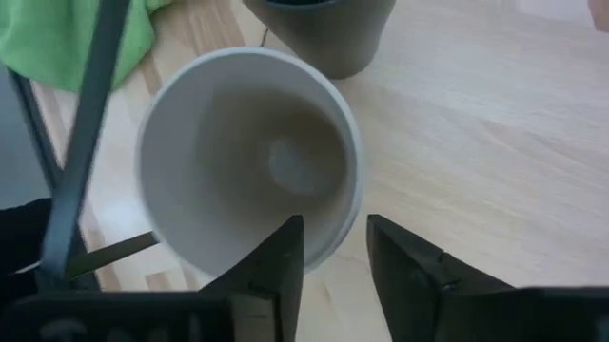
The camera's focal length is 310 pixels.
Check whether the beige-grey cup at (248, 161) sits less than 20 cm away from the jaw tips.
yes

